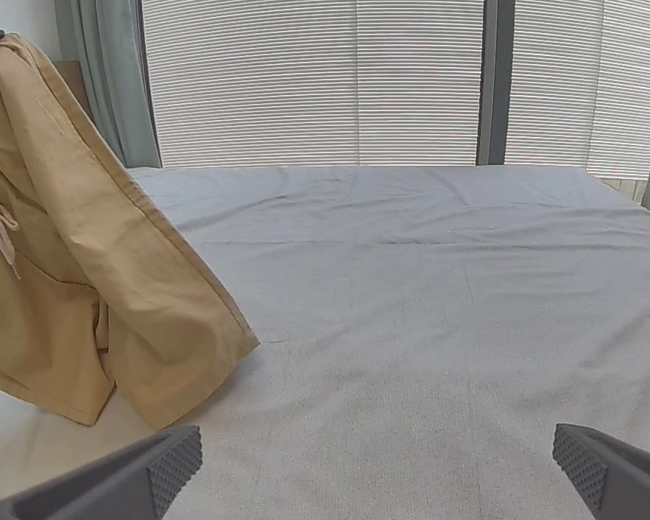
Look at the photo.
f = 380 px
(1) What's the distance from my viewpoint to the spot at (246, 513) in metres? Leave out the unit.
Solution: 0.309
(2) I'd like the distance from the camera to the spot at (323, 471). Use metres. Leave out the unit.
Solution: 0.341
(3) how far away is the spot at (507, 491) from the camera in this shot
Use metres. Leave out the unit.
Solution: 0.288
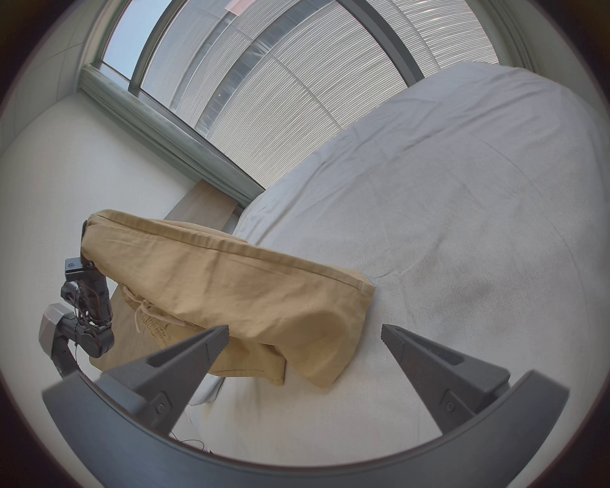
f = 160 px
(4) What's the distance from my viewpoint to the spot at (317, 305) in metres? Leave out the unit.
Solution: 0.161
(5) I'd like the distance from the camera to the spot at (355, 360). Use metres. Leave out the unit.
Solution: 0.187
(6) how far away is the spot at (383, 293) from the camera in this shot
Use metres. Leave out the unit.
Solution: 0.215
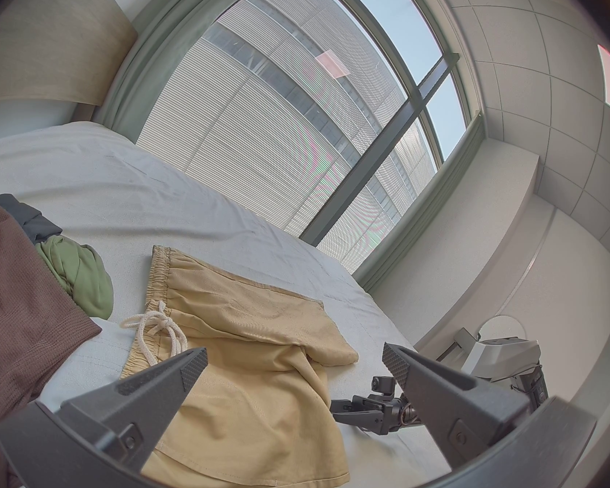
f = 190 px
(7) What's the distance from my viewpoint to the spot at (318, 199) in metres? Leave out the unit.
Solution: 1.495
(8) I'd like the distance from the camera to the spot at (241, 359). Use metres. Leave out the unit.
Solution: 0.218
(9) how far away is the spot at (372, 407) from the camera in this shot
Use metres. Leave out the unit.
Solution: 0.229
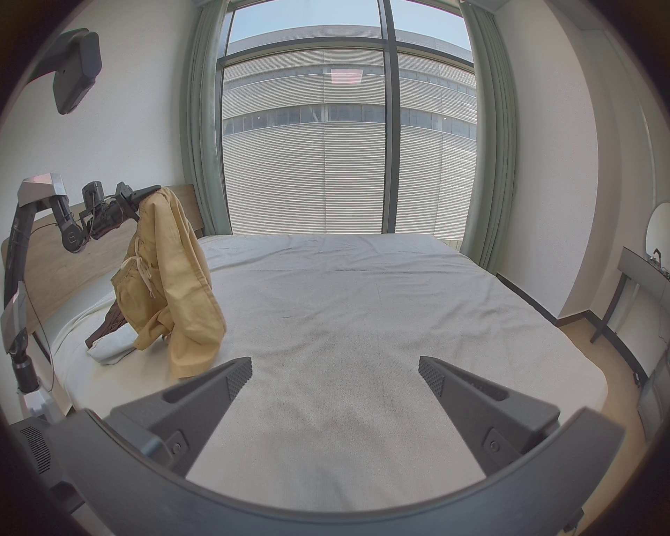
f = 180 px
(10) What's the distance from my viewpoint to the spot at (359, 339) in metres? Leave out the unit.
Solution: 0.418
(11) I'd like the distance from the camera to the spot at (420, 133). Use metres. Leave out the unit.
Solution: 1.116
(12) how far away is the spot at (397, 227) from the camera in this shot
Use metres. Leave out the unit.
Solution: 1.421
